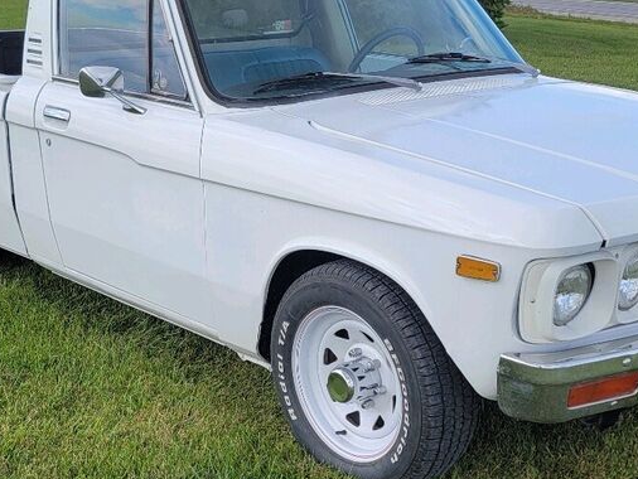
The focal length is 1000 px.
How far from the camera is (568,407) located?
9.39ft

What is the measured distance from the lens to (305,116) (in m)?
3.57

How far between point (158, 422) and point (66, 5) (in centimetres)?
189

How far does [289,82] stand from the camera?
3.87 meters

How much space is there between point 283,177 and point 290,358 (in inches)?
25.9

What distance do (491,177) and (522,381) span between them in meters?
0.60

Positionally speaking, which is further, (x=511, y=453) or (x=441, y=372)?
(x=511, y=453)

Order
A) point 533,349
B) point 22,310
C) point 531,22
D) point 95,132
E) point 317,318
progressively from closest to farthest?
point 533,349, point 317,318, point 95,132, point 22,310, point 531,22

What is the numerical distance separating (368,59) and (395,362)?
1.48 m

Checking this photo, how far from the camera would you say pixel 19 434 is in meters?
3.67

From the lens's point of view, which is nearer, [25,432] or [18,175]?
[25,432]

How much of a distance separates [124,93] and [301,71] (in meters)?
0.70

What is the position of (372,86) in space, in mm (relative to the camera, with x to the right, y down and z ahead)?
(207, -584, 3942)

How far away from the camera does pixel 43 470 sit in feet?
11.3

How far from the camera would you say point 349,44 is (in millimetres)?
4168

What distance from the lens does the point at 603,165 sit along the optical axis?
3.12 m

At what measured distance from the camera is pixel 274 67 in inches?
154

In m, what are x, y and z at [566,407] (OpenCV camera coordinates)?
(0.72, 0.49, 2.86)

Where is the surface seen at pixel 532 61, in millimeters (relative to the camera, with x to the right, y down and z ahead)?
(3549, -2928, 17007)

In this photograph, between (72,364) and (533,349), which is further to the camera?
(72,364)

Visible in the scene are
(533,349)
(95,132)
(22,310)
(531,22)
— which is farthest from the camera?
(531,22)

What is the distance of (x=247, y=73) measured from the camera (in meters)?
3.84

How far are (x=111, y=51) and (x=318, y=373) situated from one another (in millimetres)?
1658
